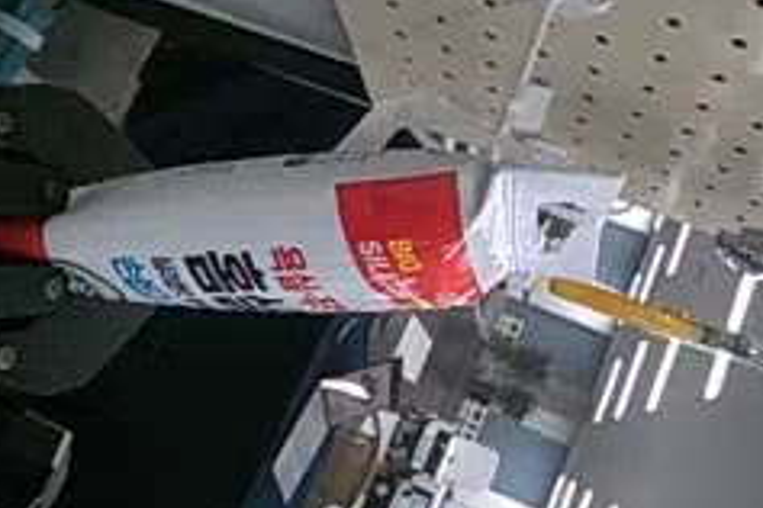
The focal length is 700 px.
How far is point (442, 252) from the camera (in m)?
0.088
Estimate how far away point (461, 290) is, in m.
0.092
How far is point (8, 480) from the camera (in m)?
0.348
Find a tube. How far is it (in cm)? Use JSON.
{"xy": [284, 242], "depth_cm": 9.4}
